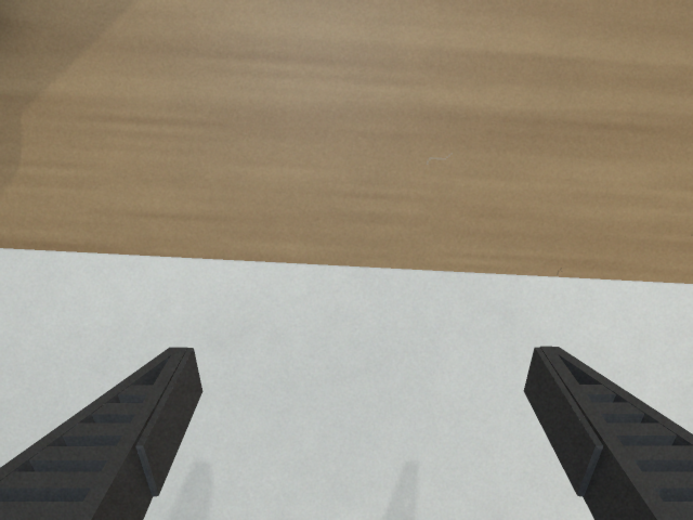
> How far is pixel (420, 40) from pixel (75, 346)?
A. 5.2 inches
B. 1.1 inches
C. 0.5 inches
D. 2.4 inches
A. 5.2 inches
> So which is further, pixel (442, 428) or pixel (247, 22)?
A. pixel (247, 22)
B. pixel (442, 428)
B. pixel (442, 428)
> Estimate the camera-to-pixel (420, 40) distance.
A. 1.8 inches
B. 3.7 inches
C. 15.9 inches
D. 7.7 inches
B. 3.7 inches
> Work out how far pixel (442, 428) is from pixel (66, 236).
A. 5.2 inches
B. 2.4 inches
A. 5.2 inches
